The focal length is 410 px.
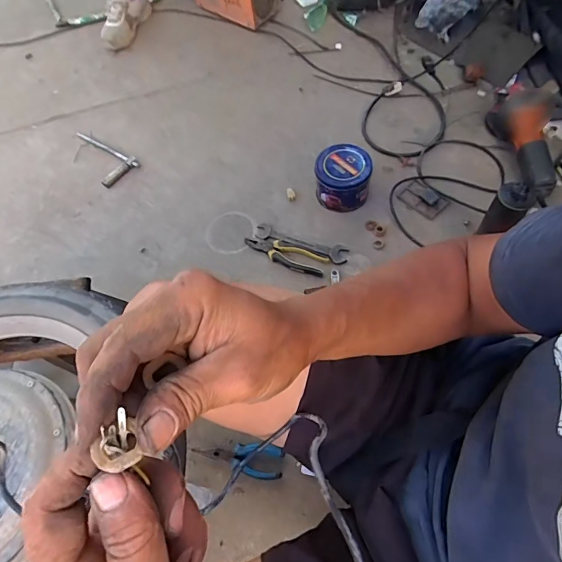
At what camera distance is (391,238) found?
2.839 feet

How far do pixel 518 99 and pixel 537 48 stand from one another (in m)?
0.135

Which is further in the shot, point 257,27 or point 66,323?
point 257,27

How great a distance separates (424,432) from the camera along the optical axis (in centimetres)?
37.8

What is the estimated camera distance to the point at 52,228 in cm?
95.5

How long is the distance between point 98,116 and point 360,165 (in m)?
0.723

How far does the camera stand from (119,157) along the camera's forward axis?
1037mm

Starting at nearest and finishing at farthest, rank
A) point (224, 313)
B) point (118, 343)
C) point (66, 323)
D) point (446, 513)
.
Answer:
point (118, 343), point (224, 313), point (446, 513), point (66, 323)

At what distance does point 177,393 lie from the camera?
0.645 ft

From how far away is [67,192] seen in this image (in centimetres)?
101.3

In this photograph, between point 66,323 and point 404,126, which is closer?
point 66,323

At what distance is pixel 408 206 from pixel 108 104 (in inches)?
32.76

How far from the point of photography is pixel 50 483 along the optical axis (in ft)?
0.580

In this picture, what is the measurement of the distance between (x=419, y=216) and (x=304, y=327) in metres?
0.708

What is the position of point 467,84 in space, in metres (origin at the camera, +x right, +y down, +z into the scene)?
(0.439, -0.463, 0.953)

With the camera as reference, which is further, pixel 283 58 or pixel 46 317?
pixel 283 58

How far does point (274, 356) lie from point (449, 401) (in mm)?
266

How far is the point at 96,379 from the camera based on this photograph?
0.599 ft

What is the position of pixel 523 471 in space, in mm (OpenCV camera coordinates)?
(183, 144, 307)

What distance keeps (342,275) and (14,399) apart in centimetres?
59.8

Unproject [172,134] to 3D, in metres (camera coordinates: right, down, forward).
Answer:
(-0.290, -0.390, 1.086)

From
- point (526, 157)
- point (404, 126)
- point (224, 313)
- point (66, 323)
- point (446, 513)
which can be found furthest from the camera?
point (404, 126)

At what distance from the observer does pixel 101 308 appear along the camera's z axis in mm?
513
